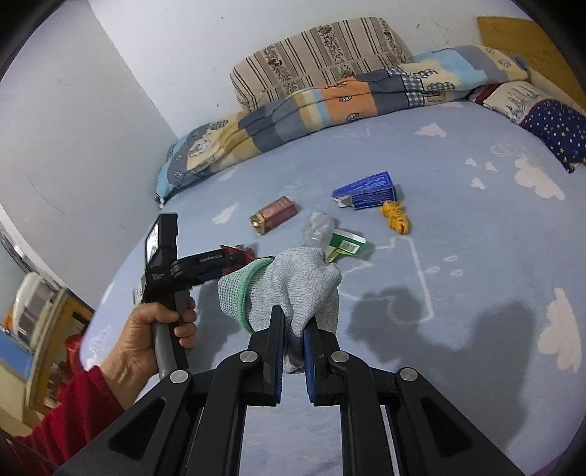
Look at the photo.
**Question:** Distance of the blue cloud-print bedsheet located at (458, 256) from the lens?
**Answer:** 21.8 centimetres

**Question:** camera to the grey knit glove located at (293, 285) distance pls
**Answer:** 11.4 centimetres

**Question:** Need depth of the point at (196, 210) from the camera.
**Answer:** 70.3 centimetres

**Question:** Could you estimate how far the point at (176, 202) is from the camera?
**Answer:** 91.7 centimetres

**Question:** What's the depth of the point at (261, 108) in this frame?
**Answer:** 77.3 centimetres

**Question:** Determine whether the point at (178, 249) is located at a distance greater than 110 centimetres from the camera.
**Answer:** no

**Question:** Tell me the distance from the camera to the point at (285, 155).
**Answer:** 68.9 centimetres

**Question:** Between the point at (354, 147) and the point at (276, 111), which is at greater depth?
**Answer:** the point at (276, 111)

